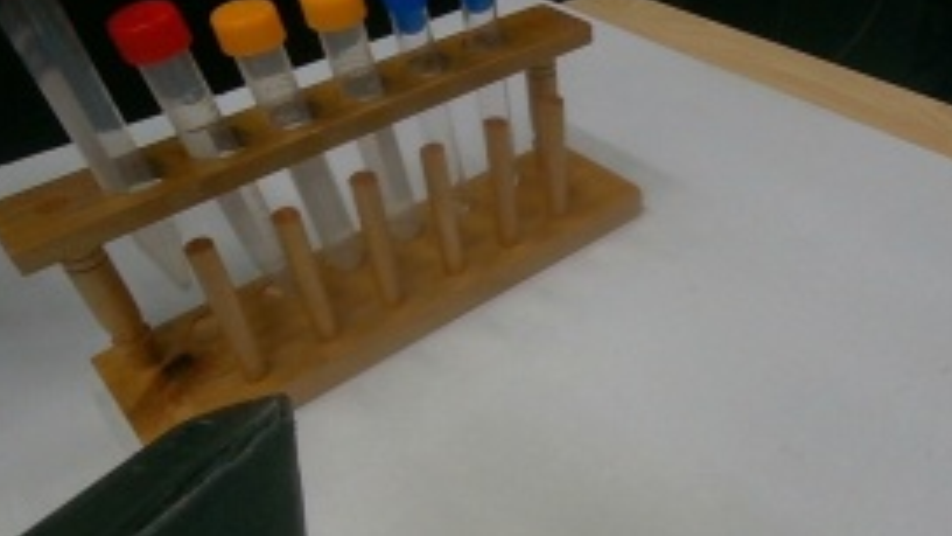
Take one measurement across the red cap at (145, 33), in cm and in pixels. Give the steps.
Real span: about 2.0 cm
Opposite edges: (120, 46), (180, 16)
Apparent span = sqrt((180 - 120)^2 + (46 - 16)^2) = 67 px
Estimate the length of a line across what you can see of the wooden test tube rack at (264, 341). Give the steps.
Real span: about 9.0 cm
Opposite edges: (290, 131), (373, 362)
Apparent span = sqrt((373 - 290)^2 + (362 - 131)^2) = 245 px
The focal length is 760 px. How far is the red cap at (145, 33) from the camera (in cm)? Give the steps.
Distance = focal length * real span / apparent span = 760 * 2.0 / 67 = 22.7 cm
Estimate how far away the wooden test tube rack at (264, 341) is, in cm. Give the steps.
Distance = focal length * real span / apparent span = 760 * 9.0 / 245 = 27.9 cm
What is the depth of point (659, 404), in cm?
29.0
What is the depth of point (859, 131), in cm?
43.2
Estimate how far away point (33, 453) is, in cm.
28.2
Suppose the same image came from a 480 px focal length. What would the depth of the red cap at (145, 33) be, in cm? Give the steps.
Distance = focal length * real span / apparent span = 480 * 2.0 / 67 = 14.3 cm
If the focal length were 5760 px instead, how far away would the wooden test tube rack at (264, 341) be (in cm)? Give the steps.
Distance = focal length * real span / apparent span = 5760 * 9.0 / 245 = 211.6 cm
